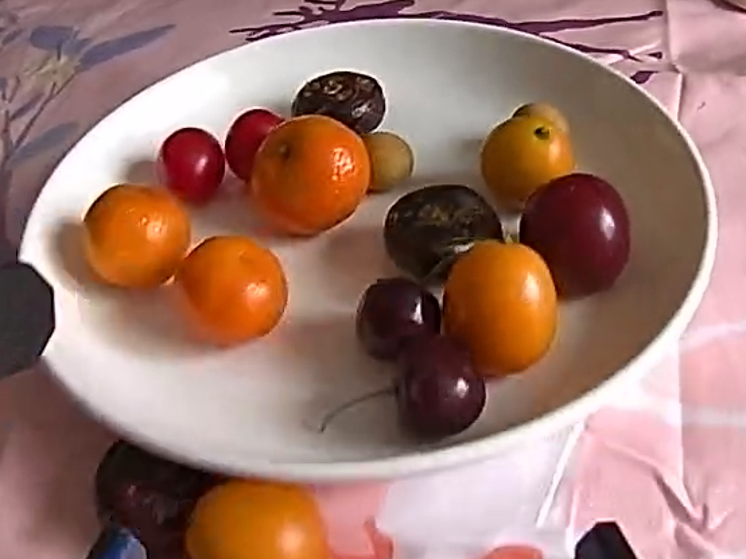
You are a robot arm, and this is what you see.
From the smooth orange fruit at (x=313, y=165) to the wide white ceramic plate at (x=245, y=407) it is four inches.
